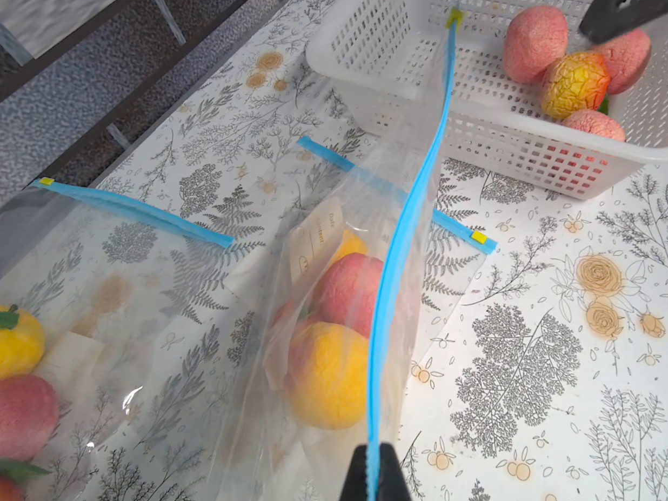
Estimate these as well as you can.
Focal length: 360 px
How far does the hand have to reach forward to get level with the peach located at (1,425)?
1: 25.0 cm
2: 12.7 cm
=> 2
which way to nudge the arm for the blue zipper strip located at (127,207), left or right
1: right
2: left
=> 2
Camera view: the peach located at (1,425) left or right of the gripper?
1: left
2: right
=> 1
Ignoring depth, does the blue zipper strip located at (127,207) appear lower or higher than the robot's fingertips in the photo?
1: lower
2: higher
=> 2
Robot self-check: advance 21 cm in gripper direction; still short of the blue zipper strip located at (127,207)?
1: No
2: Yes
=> 2
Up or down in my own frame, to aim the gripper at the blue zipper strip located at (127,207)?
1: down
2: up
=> 1
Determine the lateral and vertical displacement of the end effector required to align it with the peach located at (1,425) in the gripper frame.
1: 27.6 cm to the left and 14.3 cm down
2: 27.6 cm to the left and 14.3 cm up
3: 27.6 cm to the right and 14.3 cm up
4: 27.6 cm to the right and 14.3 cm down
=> 1
